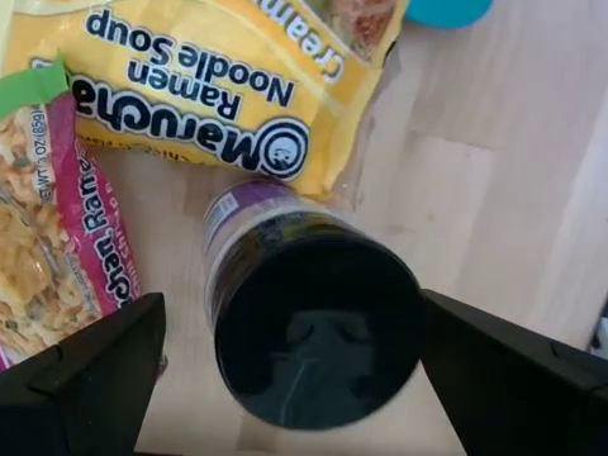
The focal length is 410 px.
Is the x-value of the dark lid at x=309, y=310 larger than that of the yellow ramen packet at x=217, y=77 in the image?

yes

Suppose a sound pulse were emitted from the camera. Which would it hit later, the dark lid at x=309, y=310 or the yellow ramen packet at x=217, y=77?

the yellow ramen packet

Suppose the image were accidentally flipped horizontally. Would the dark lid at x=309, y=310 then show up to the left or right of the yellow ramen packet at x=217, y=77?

left

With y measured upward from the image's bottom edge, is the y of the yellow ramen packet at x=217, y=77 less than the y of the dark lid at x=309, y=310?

no

